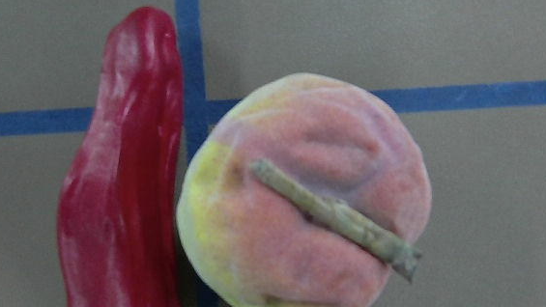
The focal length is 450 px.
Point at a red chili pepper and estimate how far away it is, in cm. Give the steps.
Pixel: (115, 223)
Edges: (61, 191), (173, 191)
Size in pixels = 173 - 61 = 112 px
Actual size ≈ 4.0 cm
Depth = focal length · actual size / size in pixels = 450 · 4.0 / 112 = 16.1 cm
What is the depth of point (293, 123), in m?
0.122
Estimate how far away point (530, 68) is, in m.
0.182
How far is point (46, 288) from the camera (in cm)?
19.5
